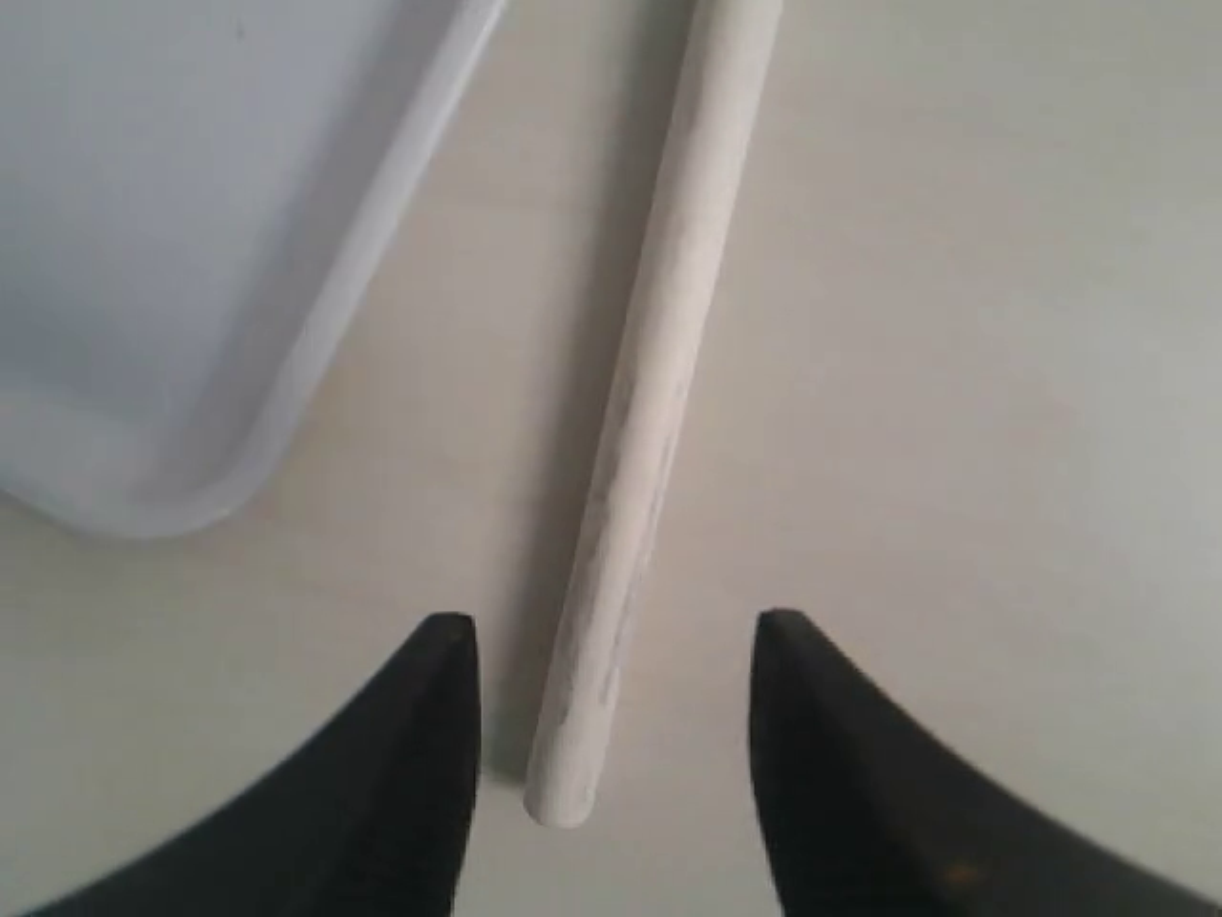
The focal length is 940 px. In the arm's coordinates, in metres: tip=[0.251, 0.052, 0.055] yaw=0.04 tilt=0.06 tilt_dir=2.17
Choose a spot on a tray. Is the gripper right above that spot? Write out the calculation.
Tray: pixel (214, 161)
Spot straight below the gripper: (623, 509)
Gap right in the image ≈ -0.074 m
Gap up in the image ≈ 0.060 m
Image right, in the arm's axes = (cos(yaw), sin(yaw)) = (cos(0.04), sin(0.04)) = (0.999, 0.040)
Image up, in the arm's axes = (-sin(yaw), cos(yaw)) = (-0.040, 0.999)
Move = gap right * image right + gap up * image up = -0.074 * (0.999, 0.040) + 0.060 * (-0.040, 0.999) = (-0.076, 0.057) m
Target = tip + move = (0.251, 0.052) + (-0.076, 0.057) = (0.175, 0.109) m
Distance to move = sqrt((-0.076)^2 + 0.057^2) = 0.095 m
Lined up (within 0.02 m)? 0.095 >= 0.02, so no
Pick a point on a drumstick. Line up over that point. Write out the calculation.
Drumstick: pixel (732, 37)
Spot straight below the gripper: (623, 509)
Gap right in the image ≈ 0.016 m
Gap up in the image ≈ 0.082 m
Image right, in the arm's axes = (cos(yaw), sin(yaw)) = (cos(0.04), sin(0.04)) = (0.999, 0.040)
Image up, in the arm's axes = (-sin(yaw), cos(yaw)) = (-0.040, 0.999)
Move = gap right * image right + gap up * image up = 0.016 * (0.999, 0.040) + 0.082 * (-0.040, 0.999) = (0.013, 0.083) m
Target = tip + move = (0.251, 0.052) + (0.013, 0.083) = (0.264, 0.135) m
Distance to move = sqrt(0.013^2 + 0.083^2) = 0.084 m
Lined up before the move (within 0.02 m)? 0.084 >= 0.02, so no
